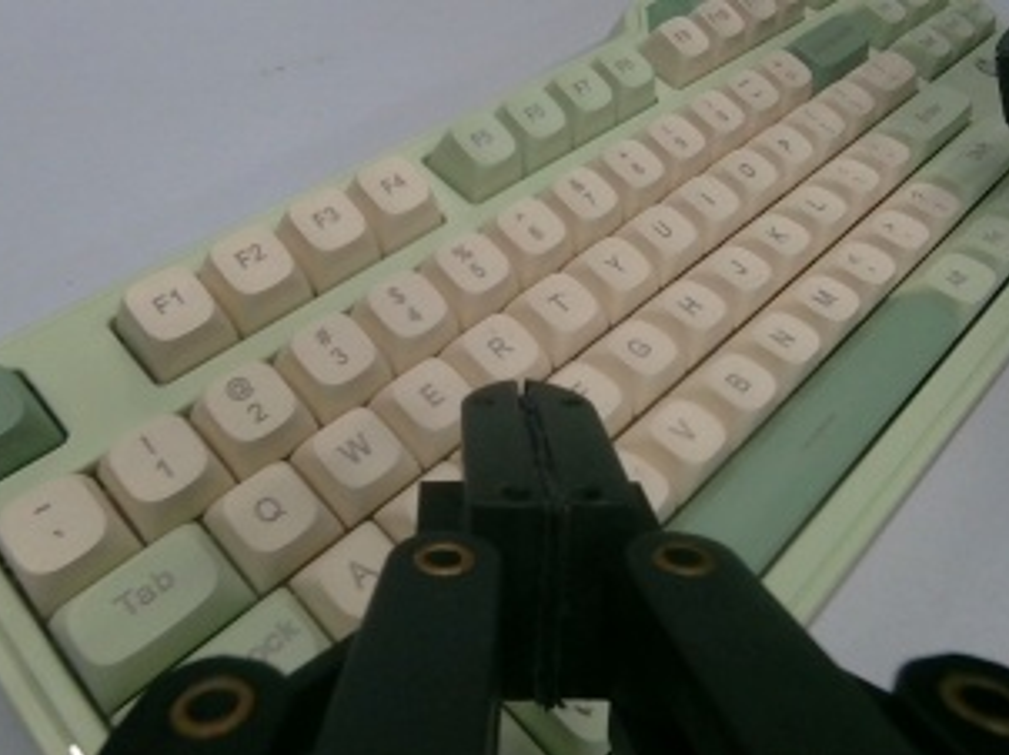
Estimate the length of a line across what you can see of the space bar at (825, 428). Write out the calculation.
True size ≈ 1.7 cm
Opposite edges: (794, 399), (857, 458)
Size in the image = √((857 − 794)² + (458 − 399)²) = 86 px
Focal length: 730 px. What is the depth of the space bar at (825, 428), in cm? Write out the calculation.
Distance = focal length × true size ÷ size in the image = 730 × 1.7 ÷ 86 = 14.4 cm
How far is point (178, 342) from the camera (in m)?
0.138
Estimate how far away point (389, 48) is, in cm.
26.7
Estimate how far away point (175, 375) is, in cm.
14.2
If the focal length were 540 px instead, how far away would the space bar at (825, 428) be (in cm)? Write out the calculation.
Distance = focal length × true size ÷ size in the image = 540 × 1.7 ÷ 86 = 10.7 cm
